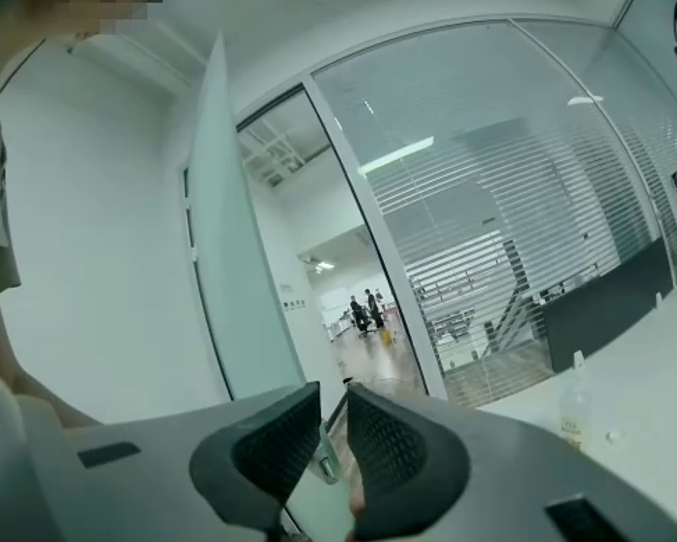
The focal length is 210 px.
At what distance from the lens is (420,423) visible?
0.059 meters

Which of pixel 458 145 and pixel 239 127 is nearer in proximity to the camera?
pixel 458 145

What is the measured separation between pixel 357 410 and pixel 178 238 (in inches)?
47.40

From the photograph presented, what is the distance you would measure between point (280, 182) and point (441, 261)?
2.880 m

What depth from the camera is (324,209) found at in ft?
8.883

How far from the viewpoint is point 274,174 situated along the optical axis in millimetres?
2683

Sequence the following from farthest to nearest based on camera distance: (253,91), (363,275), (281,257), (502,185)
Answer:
(363,275) → (281,257) → (253,91) → (502,185)

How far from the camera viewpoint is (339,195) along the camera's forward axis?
2.659 m

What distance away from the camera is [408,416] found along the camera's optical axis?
64mm

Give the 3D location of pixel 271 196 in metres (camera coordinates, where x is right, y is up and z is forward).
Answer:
(-0.910, 1.026, 2.727)

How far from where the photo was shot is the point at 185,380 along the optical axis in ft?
2.246

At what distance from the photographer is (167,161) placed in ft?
3.424

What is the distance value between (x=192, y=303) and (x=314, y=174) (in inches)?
96.82

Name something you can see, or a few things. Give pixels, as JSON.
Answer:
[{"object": "door", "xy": [238, 268]}]

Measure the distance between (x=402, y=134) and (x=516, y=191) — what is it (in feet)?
1.452

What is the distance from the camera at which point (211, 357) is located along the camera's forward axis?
84.8 cm

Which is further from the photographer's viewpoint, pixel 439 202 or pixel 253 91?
pixel 253 91

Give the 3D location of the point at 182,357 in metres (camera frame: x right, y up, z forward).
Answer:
(-0.654, -0.362, 0.718)
